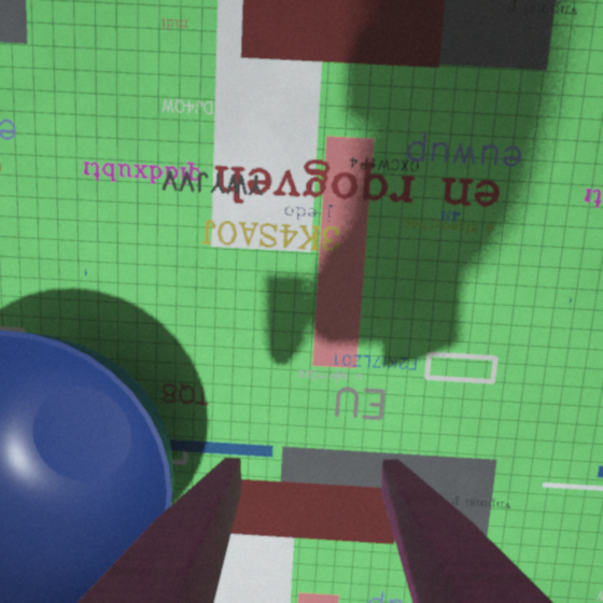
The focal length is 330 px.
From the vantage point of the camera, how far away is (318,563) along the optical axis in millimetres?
270

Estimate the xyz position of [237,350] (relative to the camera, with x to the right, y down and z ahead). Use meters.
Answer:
(-0.049, 0.037, 0.252)

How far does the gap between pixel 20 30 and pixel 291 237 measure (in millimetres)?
235

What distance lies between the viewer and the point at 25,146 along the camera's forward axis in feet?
0.781

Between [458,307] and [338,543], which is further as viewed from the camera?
[338,543]

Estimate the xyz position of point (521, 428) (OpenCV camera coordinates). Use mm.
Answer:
(170, 98, 255)

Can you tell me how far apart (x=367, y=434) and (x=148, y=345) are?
0.601 ft

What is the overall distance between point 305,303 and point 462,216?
13.0cm

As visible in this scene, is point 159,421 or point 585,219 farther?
point 585,219

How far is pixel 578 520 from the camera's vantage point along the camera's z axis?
262 mm

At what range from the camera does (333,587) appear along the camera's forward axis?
0.272 metres

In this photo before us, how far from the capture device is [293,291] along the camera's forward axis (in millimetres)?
246

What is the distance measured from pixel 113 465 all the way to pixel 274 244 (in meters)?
0.214

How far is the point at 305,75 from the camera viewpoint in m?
0.230

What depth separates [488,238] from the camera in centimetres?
24.0

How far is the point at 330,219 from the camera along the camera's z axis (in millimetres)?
240

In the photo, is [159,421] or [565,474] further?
[565,474]

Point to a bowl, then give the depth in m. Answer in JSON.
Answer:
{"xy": [72, 466], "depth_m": 0.260}
